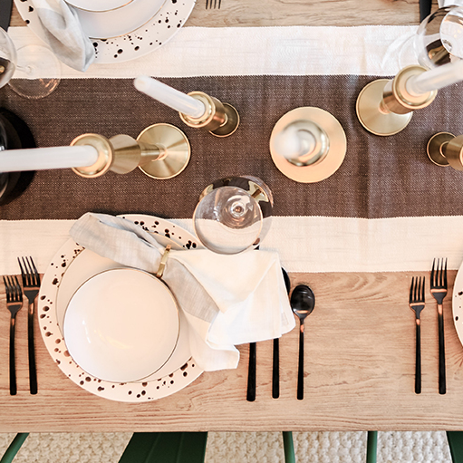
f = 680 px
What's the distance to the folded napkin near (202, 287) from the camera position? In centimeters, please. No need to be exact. 95cm
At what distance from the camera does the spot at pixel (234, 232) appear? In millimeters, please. 851mm
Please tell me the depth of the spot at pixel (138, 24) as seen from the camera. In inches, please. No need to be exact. 39in
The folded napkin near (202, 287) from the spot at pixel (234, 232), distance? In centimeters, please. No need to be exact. 15cm
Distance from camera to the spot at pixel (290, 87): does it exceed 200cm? no
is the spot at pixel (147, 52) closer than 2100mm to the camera yes
